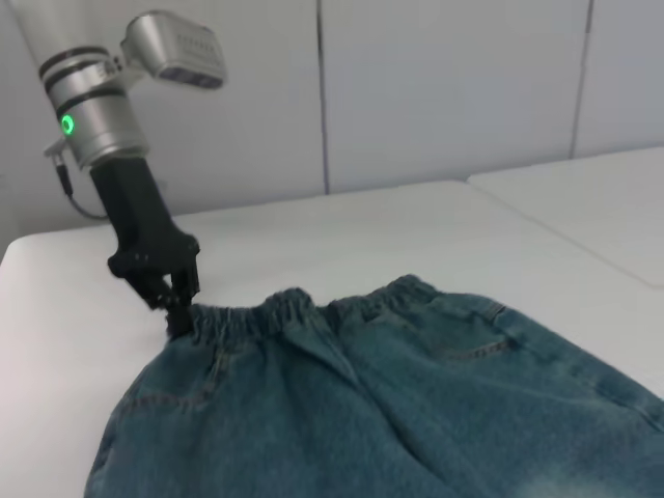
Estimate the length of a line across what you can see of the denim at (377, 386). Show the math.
Actual span ≈ 36.1 cm
Edges: (132, 386), (640, 386)
Span in the image = 640 - 132 = 508 px
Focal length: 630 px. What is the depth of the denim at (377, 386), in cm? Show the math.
Distance = focal length × actual span / span in the image = 630 × 36.1 / 508 = 44.8 cm
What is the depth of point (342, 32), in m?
0.798
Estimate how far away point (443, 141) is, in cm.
89.8
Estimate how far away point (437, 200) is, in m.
0.826
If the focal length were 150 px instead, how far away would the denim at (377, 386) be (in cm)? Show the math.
Distance = focal length × actual span / span in the image = 150 × 36.1 / 508 = 10.7 cm
